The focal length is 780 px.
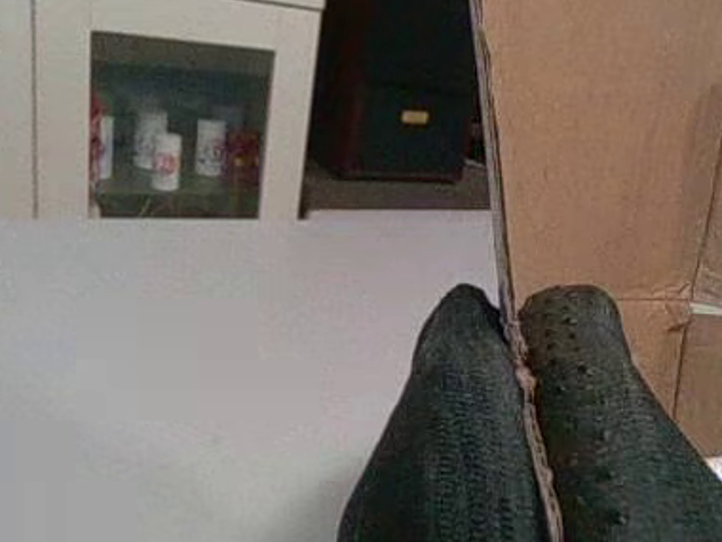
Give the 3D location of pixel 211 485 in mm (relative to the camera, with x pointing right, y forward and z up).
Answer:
(-64, 340, -93)

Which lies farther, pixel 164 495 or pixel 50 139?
pixel 50 139

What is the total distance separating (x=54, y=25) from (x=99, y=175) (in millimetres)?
201

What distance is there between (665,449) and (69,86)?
1030 mm

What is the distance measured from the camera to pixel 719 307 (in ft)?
0.716

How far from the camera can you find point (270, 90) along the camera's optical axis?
1075mm

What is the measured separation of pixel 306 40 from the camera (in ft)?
3.497

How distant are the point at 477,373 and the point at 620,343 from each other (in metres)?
0.018

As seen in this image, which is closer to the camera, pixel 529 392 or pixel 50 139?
pixel 529 392

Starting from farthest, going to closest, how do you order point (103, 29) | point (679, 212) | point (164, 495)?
point (103, 29) → point (164, 495) → point (679, 212)

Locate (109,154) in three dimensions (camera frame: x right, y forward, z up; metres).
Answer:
(-0.336, 1.077, 0.156)

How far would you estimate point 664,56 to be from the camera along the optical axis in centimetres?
19.1

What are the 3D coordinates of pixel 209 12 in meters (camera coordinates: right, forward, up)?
(-0.192, 1.010, 0.332)

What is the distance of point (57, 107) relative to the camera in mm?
993

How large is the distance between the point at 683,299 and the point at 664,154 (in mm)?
46

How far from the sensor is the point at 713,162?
213 millimetres

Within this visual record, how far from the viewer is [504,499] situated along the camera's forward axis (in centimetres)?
6.0

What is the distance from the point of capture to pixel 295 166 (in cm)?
112.8

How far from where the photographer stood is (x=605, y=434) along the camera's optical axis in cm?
6.4

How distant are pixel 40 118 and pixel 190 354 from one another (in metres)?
0.662

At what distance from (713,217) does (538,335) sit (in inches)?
6.41

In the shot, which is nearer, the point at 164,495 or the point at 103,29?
the point at 164,495

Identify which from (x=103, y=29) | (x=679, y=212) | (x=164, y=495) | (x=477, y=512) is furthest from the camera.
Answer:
(x=103, y=29)
